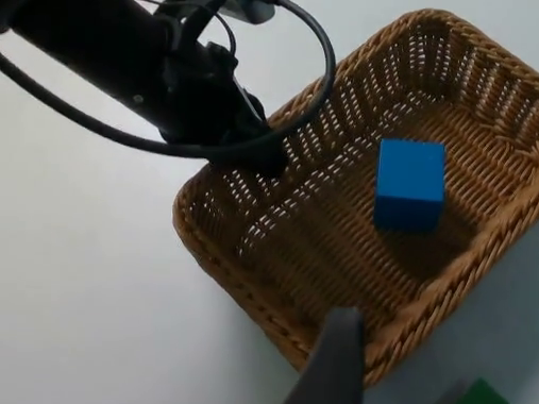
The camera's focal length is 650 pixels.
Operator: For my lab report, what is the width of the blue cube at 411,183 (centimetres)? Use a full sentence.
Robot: The blue cube at 411,183 measures 5.0 cm across.
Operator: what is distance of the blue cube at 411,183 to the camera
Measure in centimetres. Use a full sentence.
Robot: Seen from the camera, the blue cube at 411,183 lies at a depth of 48.2 cm.
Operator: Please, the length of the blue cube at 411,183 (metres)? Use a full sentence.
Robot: The real-world length of the blue cube at 411,183 comes to approximately 0.073 m.
